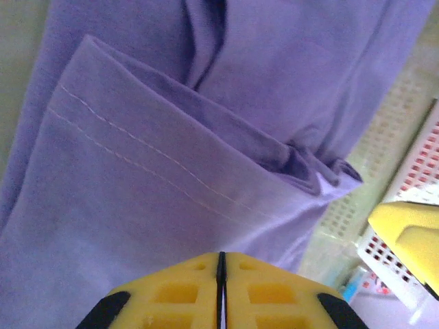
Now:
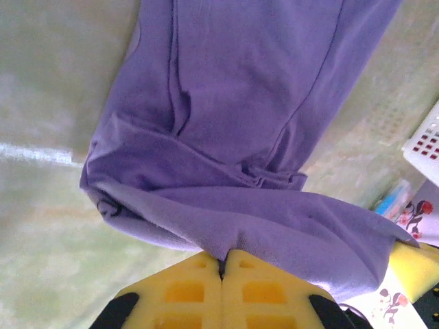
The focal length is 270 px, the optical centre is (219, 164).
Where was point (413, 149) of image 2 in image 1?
[366, 250]
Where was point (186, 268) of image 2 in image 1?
on the gripper
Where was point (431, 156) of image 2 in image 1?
[383, 262]
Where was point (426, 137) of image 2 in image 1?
[377, 240]
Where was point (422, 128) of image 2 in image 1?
[372, 228]
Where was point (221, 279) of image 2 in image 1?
on the gripper
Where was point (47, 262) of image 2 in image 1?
out of view
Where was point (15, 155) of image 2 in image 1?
out of view
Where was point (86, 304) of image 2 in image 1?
out of view
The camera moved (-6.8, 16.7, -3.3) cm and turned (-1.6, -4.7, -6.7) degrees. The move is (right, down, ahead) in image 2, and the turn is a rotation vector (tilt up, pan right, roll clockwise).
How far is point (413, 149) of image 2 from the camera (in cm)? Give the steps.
Same point in image 1: (366, 250)
Lens distortion: small
Without the rotation = (366, 250) rotated by (1.6, 4.7, 6.7) degrees = (383, 264)
Shift in y = 264 − 149 = 115 px
Pixels from centre = 264 − 164 = 100 px
Depth = (focal length × move down − pixels from centre × move ahead) / shift = (270 × 16.7 − 100 × (-3.3)) / 115 = (4509 − (-330)) / 115 = 4839 / 115 = 42.1 cm
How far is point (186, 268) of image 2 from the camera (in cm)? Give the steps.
Same point in image 1: it moves with the camera, so can't triangulate
Estimated depth ≈ 7.6 cm
